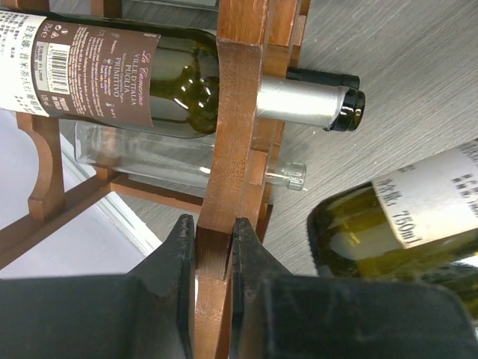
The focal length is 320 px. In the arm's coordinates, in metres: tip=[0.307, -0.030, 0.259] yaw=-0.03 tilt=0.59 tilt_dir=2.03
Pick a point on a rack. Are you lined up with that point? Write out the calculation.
Rack: pixel (233, 112)
Going straight down, the gripper lands at: (250, 165)
Gap right in the image ≈ 0.013 m, ignoring height (the point only appears left of the landing spot because of the viewpoint)
Gap up in the image ≈ 0.051 m
Image right, in the arm's axes = (cos(yaw), sin(yaw)) = (cos(-0.03), sin(-0.03)) = (1.000, -0.030)
Image up, in the arm's axes = (-sin(yaw), cos(yaw)) = (0.030, 1.000)
Move = gap right × image right + gap up × image up = 0.013 × (1.000, -0.030) + 0.051 × (0.030, 1.000) = (0.015, 0.051) m
New position = tip + move = (0.307, -0.030) + (0.015, 0.051) = (0.322, 0.021) m
Distance to move = √(0.015² + 0.051²) = 0.053 m
Lined up (within 0.02 m)? 0.053 ≥ 0.02, so no
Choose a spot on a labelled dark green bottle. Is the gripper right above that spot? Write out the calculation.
Labelled dark green bottle: pixel (87, 67)
Going straight down, the gripper lands at: (250, 165)
Gap right in the image ≈ -0.094 m
Gap up in the image ≈ 0.065 m
Image right, in the arm's axes = (cos(yaw), sin(yaw)) = (cos(-0.03), sin(-0.03)) = (1.000, -0.030)
Image up, in the arm's axes = (-sin(yaw), cos(yaw)) = (0.030, 1.000)
Move = gap right × image right + gap up × image up = -0.094 × (1.000, -0.030) + 0.065 × (0.030, 1.000) = (-0.092, 0.068) m
New position = tip + move = (0.307, -0.030) + (-0.092, 0.068) = (0.215, 0.038) m
Distance to move = √((-0.092)² + 0.068²) = 0.114 m
Lined up (within 0.02 m)? 0.114 ≥ 0.02, so no
